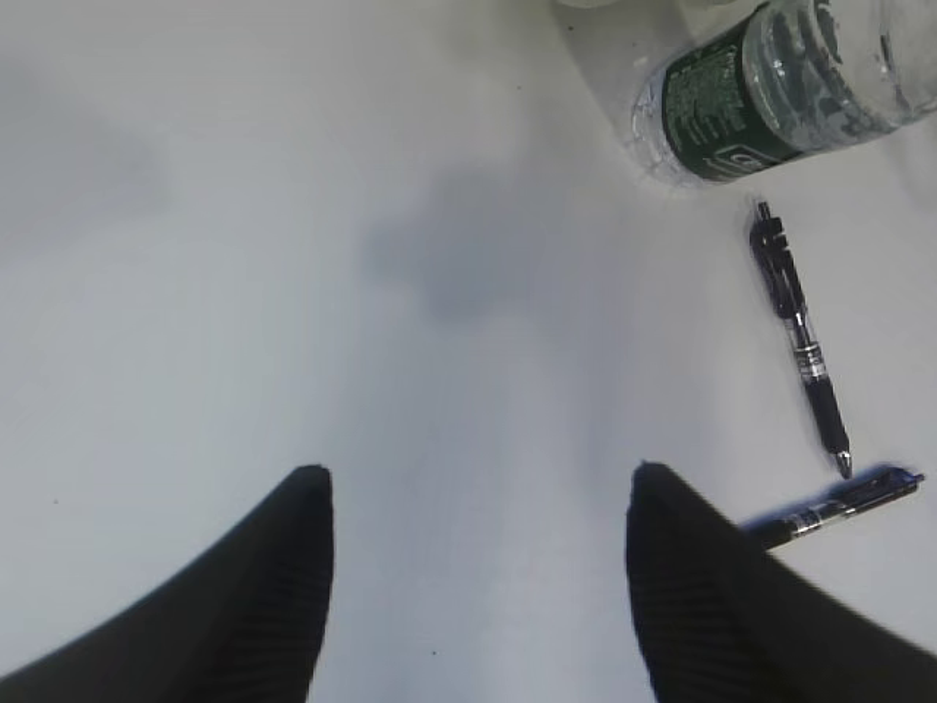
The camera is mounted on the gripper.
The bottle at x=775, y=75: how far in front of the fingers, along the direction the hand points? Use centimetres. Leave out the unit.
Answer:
16.7
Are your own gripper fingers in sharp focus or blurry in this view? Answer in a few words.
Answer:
They look blurry.
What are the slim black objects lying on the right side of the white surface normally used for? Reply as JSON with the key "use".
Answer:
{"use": "writing"}
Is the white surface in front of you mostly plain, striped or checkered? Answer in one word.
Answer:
Plain
